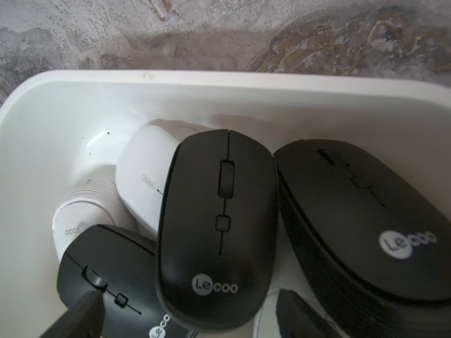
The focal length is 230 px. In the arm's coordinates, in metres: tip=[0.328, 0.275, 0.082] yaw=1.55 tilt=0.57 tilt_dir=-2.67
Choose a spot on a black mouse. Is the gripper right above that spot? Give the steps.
Black mouse: pixel (217, 231)
Where the gripper would land: (194, 299)
Gap right in the image ≈ 0.008 m
Gap up in the image ≈ 0.026 m
Image right, in the arm's axes = (cos(yaw), sin(yaw)) = (cos(1.55), sin(1.55)) = (0.021, 1.000)
Image up, in the arm's axes = (-sin(yaw), cos(yaw)) = (-1.000, 0.021)
Move = gap right × image right + gap up × image up = 0.008 × (0.021, 1.000) + 0.026 × (-1.000, 0.021) = (-0.026, 0.009) m
Goal = tip + move = (0.328, 0.275) + (-0.026, 0.009) = (0.302, 0.284) m
Distance to move = √((-0.026)² + 0.009²) = 0.028 m
Lined up (within 0.02 m)? 0.028 ≥ 0.02, so no
